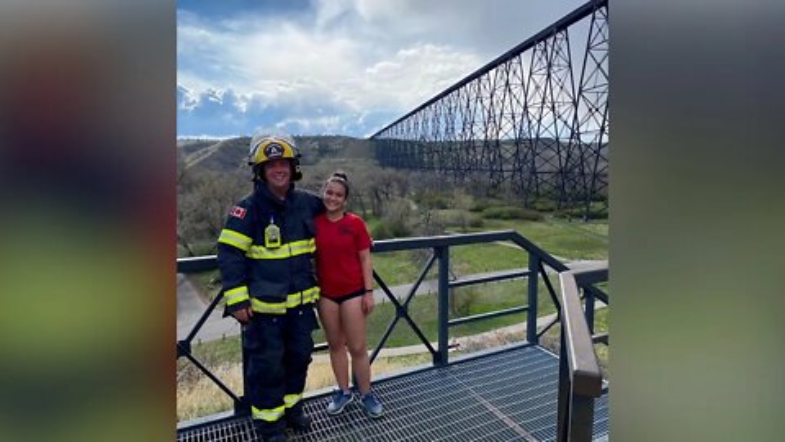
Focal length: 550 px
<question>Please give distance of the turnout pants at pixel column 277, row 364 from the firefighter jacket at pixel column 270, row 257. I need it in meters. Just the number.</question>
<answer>0.69</answer>
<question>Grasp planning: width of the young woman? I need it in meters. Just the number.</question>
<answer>0.34</answer>
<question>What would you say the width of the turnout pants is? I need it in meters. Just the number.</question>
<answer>0.40</answer>
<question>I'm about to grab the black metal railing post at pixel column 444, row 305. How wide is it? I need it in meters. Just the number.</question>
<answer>0.09</answer>
